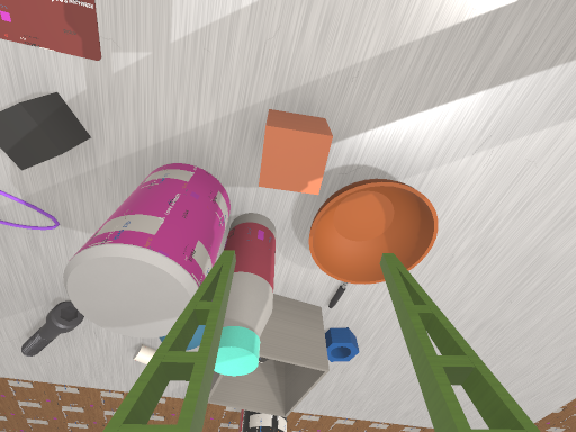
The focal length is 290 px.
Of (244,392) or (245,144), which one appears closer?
(245,144)

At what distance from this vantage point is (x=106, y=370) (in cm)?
39.8

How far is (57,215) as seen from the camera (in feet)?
0.85

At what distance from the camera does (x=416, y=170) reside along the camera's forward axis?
236 millimetres

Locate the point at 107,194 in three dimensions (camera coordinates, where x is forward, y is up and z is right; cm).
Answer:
(24.6, 1.9, -15.4)

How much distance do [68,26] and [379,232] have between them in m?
0.27

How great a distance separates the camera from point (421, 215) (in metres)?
0.23

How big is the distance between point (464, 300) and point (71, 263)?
362 millimetres

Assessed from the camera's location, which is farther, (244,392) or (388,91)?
(244,392)

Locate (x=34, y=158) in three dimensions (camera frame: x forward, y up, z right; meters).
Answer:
(0.192, 0.039, -0.169)

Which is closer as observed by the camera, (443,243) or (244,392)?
(443,243)

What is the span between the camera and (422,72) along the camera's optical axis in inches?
7.73

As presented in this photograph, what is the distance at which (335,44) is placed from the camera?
18.7 centimetres

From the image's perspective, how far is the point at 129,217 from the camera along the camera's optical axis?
162 millimetres

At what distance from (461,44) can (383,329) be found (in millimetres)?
298

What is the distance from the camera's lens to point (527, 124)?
0.22 m

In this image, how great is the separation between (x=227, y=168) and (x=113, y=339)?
0.932 feet
